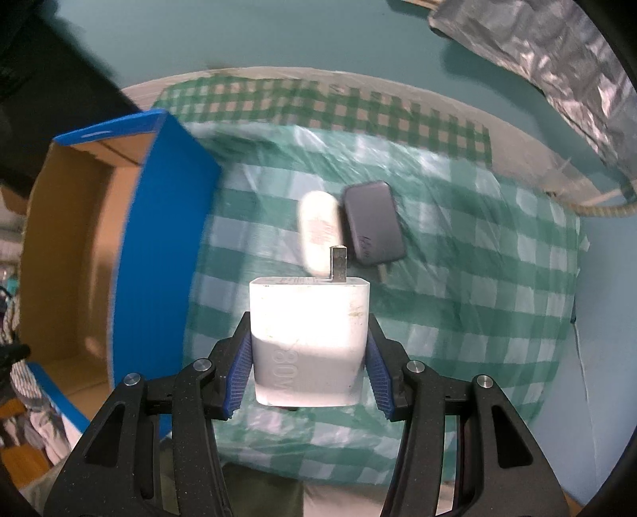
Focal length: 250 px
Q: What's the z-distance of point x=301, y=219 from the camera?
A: 19.8 cm
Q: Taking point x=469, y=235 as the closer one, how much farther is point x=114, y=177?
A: 4.2 cm
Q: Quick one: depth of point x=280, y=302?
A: 9.8 cm
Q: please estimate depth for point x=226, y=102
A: 62.2 cm
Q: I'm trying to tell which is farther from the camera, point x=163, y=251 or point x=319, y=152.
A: point x=319, y=152
